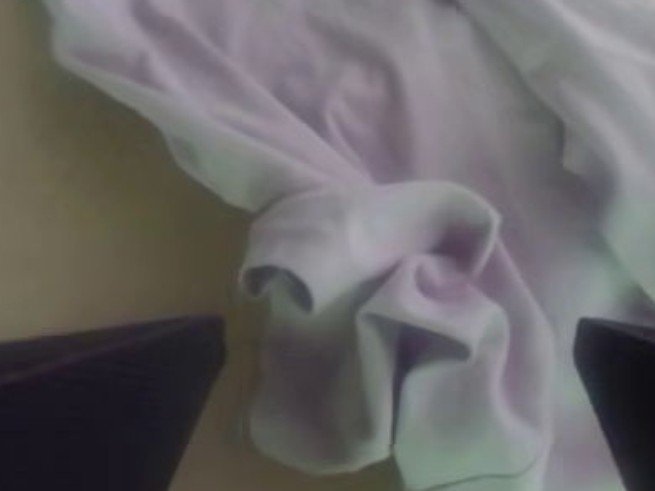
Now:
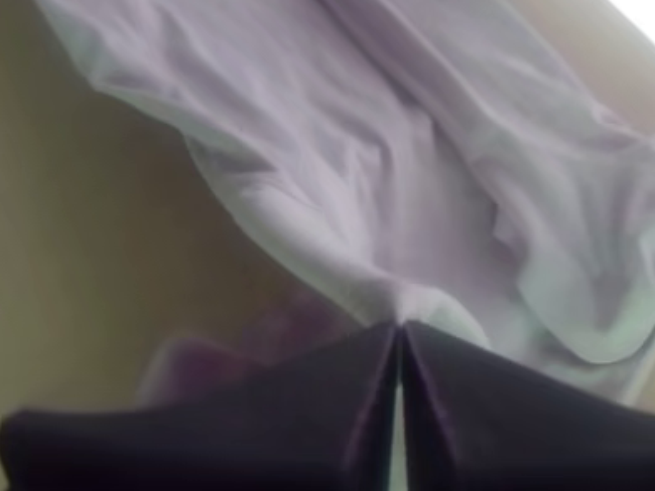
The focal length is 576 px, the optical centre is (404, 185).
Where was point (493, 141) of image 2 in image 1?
[555, 47]
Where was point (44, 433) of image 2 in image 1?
on the gripper
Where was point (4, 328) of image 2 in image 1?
out of view
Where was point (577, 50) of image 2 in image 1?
out of view
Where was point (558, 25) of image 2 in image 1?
out of view
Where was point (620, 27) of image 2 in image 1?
out of view
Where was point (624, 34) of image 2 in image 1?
out of view
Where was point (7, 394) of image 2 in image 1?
out of view
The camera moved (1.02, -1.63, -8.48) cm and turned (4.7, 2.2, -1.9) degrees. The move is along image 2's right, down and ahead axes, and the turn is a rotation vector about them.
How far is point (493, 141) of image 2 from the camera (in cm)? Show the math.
In image 1: (555, 47)
Lens distortion: too large to triangulate
Depth ~ 37.9 cm
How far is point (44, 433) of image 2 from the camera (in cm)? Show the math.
In image 1: it moves with the camera, so can't triangulate
Depth ~ 3.6 cm
